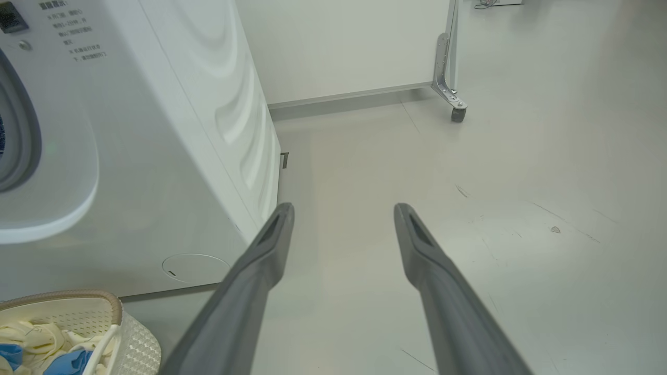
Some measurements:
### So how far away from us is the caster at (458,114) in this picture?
817 mm.

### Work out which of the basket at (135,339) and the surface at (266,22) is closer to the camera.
The basket at (135,339).

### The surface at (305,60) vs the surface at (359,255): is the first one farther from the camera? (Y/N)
Y.

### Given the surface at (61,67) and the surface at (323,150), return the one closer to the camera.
The surface at (61,67).

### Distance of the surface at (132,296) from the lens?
510 mm.

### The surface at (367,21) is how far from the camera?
742 mm.

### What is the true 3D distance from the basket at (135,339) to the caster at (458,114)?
968 mm.

